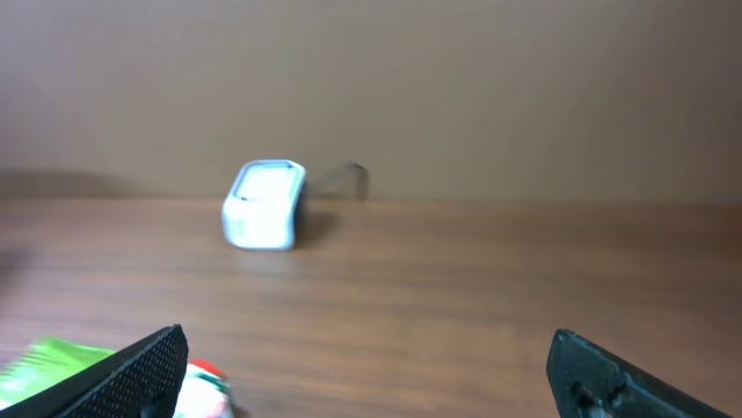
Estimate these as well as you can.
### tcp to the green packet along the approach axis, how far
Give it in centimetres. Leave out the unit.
16.8

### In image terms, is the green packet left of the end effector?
Yes.

